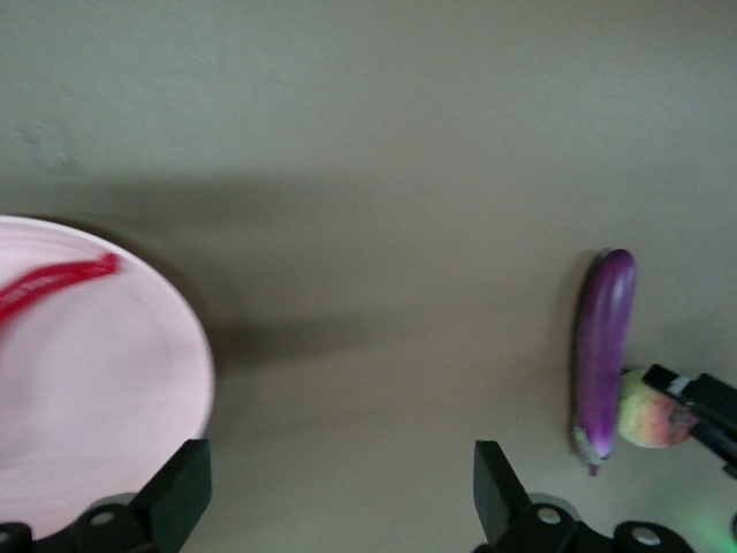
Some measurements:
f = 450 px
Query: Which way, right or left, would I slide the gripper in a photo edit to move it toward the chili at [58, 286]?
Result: left
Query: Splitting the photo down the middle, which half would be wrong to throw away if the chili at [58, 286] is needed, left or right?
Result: left
